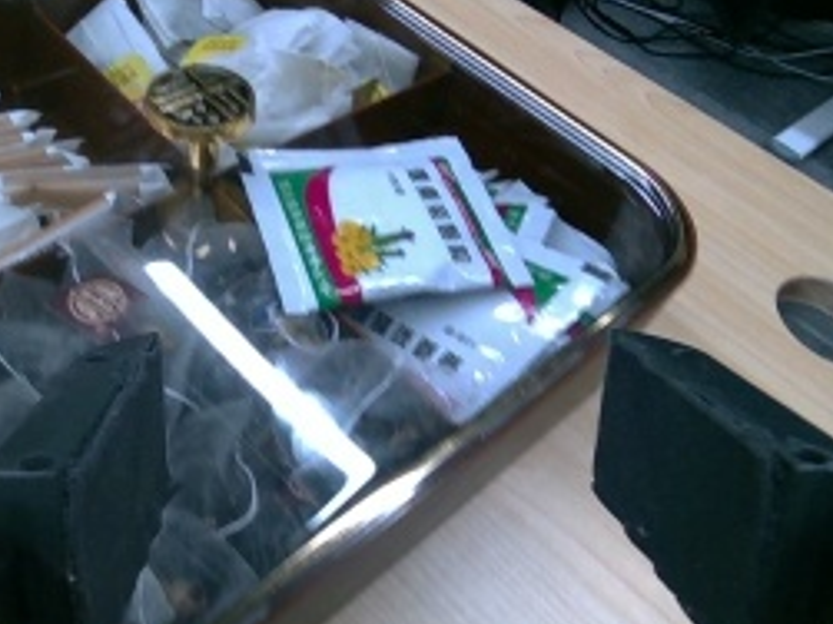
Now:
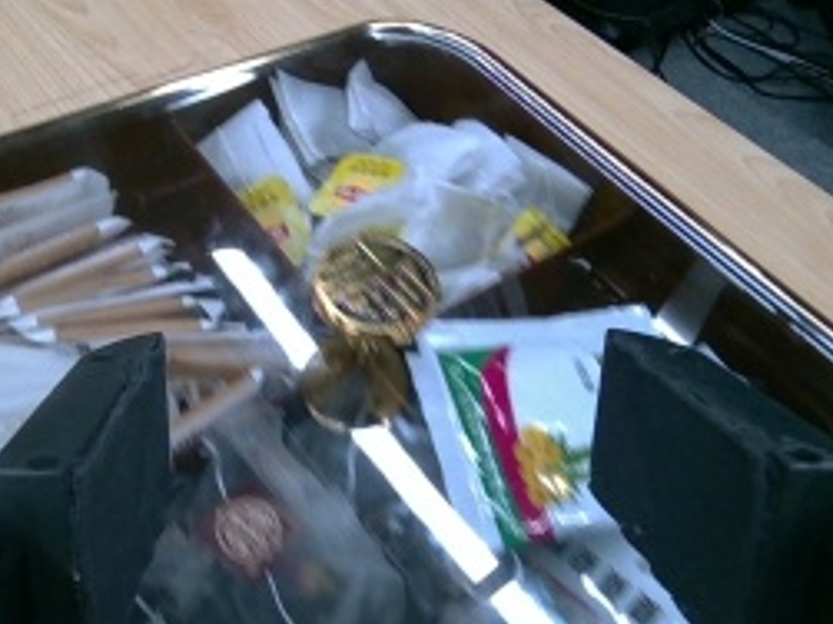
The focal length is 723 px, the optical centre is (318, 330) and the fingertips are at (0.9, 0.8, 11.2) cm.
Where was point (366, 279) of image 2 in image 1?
[193, 96]
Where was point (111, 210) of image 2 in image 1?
out of view
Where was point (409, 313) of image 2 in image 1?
[228, 118]
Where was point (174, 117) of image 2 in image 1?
[36, 4]
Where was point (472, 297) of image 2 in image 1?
[305, 134]
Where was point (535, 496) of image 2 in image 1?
[348, 268]
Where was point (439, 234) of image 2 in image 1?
[279, 93]
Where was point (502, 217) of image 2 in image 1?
[333, 76]
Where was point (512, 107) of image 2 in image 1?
out of view
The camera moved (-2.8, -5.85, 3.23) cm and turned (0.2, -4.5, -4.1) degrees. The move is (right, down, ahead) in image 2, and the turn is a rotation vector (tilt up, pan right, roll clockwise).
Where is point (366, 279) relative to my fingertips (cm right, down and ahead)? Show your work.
In image 1: (193, 96)
Lens distortion: small
With the camera's turn undone = (193, 96) rotated by (-0.2, 4.5, 4.1) degrees = (268, 95)
Shift in y = 95 - 279 = -184 px
Pixels from centre = 95 - 330 = -235 px
Depth = (focal length * move down - pixels from centre * move ahead) / shift = (723 * (-5.85) - (-235) * 3.23) / (-184) = (-4229.55 - (-759.05)) / (-184) = -3470.5 / (-184) = 18.9 cm
Right of the camera = (x - centre x) * depth / focal length = (366 - 318) * 18.9 / 723 = 1.3 cm
Down from the camera = (y - centre y) * depth / focal length = (279 - 330) * 18.9 / 723 = -1.3 cm
From the fingertips = (right, down, depth) - fingertips = (1.3, -1.3, 18.9) - (0.9, 0.8, 11.2) = (0.4, -2.1, 7.7) cm
Between the fingers? no
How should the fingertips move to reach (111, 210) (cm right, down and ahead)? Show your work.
In image 1: out of view, so can't triangulate
Depth by eye: about 24.9 cm
Right of the camera = (x - centre x) * depth / focal length = (111 - 318) * 24.9 / 723 = -7.1 cm
Down from the camera = (y - centre y) * depth / focal length = (210 - 330) * 24.9 / 723 = -4.1 cm
From the fingertips = (right, down, depth) - fingertips = (-7.1, -4.1, 24.9) - (0.9, 0.8, 11.2) = (-8.0, -4.9, 13.7) cm
Between the fingers? no
